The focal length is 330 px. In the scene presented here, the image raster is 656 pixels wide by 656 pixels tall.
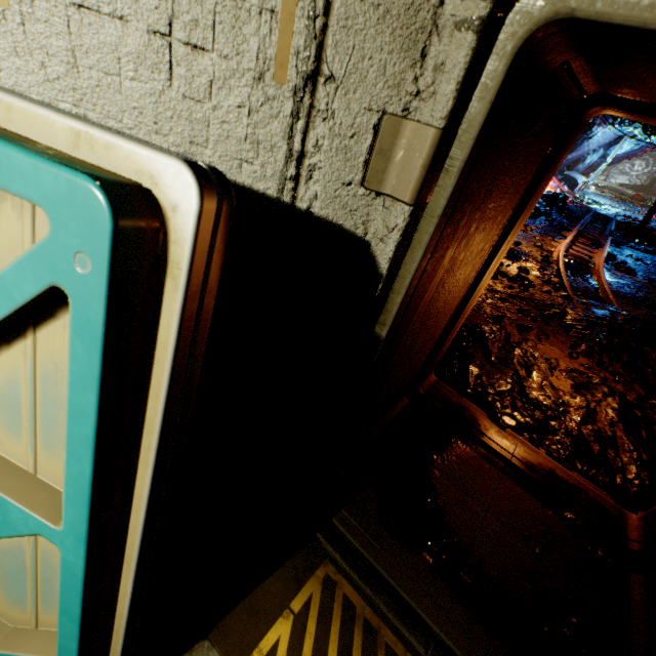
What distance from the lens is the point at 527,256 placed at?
7070 mm

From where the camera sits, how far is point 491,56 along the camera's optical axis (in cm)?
79

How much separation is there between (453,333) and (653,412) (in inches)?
112

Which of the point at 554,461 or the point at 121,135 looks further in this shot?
the point at 554,461

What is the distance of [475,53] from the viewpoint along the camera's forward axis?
29.0 inches

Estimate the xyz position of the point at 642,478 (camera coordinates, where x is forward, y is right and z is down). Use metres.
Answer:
(2.83, 2.71, 1.30)

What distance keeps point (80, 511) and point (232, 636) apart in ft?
4.41

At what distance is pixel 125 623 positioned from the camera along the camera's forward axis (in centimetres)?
109

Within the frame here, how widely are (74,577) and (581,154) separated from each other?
89.0 ft

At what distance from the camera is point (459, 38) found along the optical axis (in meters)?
0.73

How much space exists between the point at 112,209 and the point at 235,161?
1.69ft

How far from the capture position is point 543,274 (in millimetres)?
6473

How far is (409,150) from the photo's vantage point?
876 millimetres

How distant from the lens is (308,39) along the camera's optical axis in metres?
0.76

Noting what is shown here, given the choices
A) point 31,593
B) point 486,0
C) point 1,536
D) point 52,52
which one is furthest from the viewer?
point 31,593

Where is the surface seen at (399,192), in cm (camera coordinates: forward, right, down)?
(93, 20, -39)

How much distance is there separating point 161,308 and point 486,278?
2.39m

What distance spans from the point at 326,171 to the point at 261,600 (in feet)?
6.73

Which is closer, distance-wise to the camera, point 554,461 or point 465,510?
point 465,510

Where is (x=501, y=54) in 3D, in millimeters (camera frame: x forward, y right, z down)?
(775, 410, -645)

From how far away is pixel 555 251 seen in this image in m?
7.95

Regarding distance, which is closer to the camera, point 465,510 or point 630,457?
point 465,510

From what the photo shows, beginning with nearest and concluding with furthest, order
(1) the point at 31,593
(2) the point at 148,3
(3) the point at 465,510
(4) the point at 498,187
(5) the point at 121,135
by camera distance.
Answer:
(5) the point at 121,135, (2) the point at 148,3, (1) the point at 31,593, (4) the point at 498,187, (3) the point at 465,510
